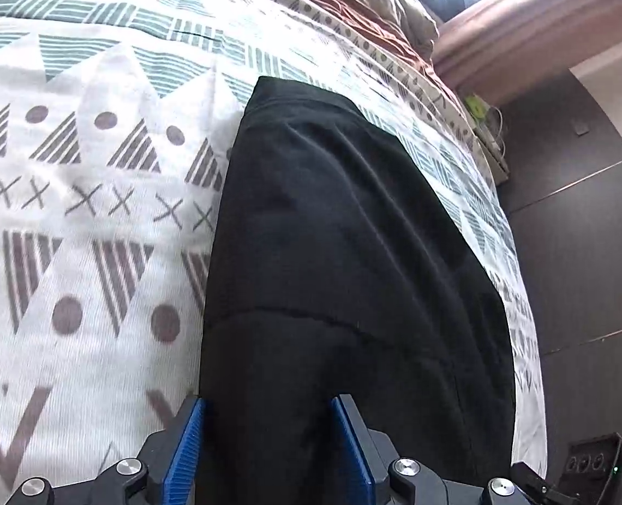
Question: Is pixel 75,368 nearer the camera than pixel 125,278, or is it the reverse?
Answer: Pixel 75,368

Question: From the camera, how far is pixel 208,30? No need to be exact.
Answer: Approx. 26 centimetres

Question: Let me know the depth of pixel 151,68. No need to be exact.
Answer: Approx. 19 centimetres

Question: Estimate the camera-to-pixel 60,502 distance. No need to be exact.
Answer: Approx. 5 centimetres

